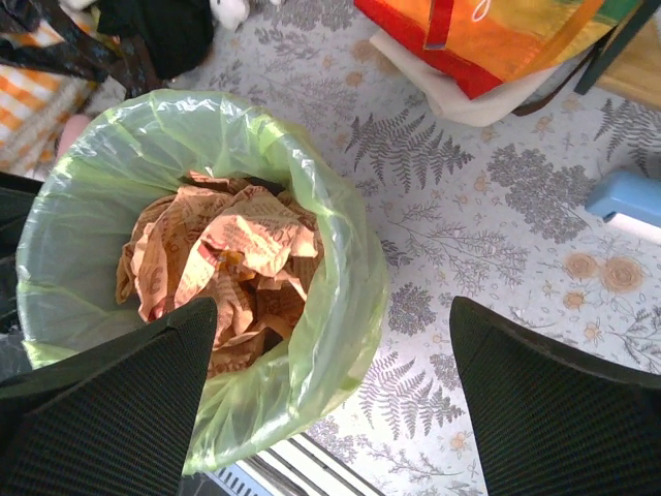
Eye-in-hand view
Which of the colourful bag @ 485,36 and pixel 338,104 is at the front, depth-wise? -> Looks like the colourful bag @ 485,36.
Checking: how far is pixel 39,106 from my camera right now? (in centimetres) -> About 57 cm.
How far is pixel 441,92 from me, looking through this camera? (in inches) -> About 17 in.
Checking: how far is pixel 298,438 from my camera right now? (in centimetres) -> 52 cm from the camera.
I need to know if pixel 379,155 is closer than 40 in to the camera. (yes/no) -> yes
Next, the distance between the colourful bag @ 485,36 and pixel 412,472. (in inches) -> About 20 in.
